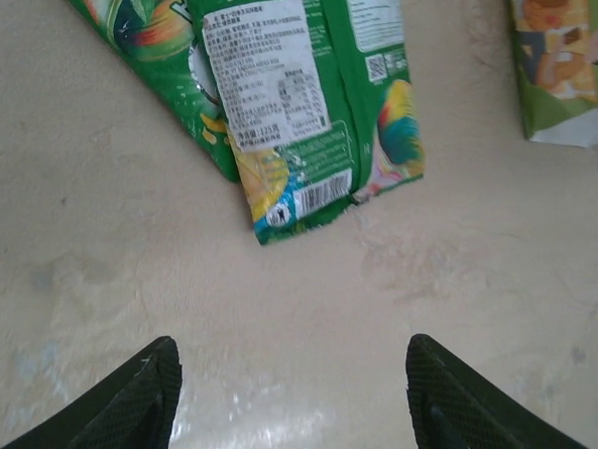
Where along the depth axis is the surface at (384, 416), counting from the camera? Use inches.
9.3 inches
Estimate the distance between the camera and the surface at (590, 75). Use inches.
11.2 inches
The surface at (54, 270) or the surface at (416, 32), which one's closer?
the surface at (54, 270)
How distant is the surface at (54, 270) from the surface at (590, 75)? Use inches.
14.0 inches
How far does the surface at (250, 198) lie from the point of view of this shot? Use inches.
7.3 inches
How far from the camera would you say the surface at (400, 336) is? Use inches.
9.7 inches
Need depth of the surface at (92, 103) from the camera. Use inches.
6.4 inches
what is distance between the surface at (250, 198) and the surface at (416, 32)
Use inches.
7.3 inches
